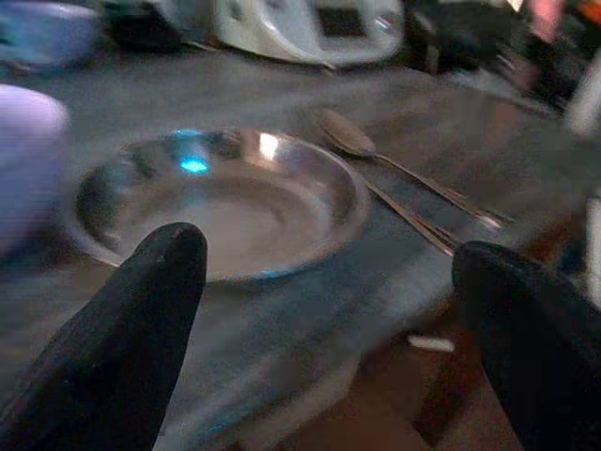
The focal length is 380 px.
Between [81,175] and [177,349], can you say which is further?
[81,175]

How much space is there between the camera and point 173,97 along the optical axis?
41.3 centimetres

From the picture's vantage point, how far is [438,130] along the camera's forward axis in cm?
39.5

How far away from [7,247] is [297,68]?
474 mm

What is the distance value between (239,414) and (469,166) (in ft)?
0.912

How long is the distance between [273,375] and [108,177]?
13.9 cm

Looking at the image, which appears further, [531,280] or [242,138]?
[242,138]

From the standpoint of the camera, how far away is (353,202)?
0.227 metres

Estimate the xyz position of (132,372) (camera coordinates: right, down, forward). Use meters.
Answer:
(-0.028, 0.024, 0.063)

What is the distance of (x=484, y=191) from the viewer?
0.292 m

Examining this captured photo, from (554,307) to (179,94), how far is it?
432 mm

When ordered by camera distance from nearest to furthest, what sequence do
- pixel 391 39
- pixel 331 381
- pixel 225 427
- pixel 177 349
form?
pixel 177 349 < pixel 225 427 < pixel 331 381 < pixel 391 39

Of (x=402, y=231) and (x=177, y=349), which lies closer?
(x=177, y=349)

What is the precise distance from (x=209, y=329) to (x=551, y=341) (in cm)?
13.0

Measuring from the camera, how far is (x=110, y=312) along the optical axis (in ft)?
0.208

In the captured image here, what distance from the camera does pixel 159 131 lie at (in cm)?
32.7

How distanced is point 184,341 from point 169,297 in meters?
0.016

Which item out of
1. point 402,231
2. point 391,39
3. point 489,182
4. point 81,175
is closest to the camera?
point 81,175

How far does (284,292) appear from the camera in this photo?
184 mm

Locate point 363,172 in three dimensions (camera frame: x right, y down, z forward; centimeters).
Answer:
(4.7, -4.1, 29.2)

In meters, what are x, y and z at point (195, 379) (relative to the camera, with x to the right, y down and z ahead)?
(-0.041, 0.058, 0.144)

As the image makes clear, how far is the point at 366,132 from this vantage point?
367 mm

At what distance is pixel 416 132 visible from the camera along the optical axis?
0.379 m
